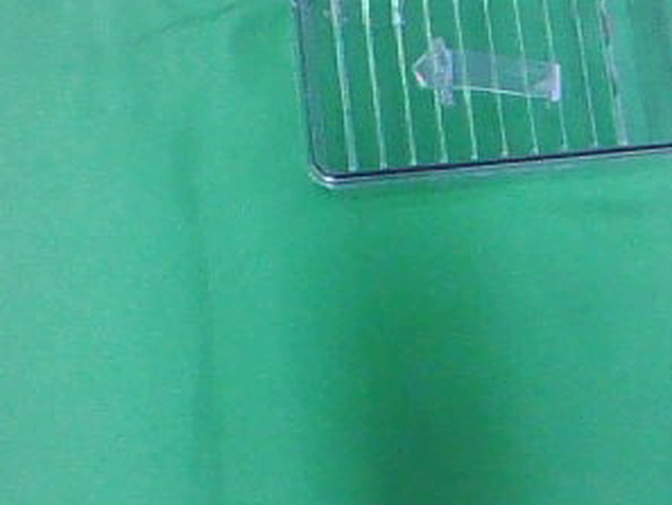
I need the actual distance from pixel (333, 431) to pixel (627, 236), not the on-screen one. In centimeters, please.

12.6 centimeters.

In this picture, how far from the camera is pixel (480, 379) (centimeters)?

39.2 centimeters.

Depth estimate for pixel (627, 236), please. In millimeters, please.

401 millimeters.

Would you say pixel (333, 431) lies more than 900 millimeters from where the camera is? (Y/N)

N.

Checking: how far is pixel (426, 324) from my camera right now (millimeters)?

395 millimeters.

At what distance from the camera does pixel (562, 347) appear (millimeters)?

395 millimeters.

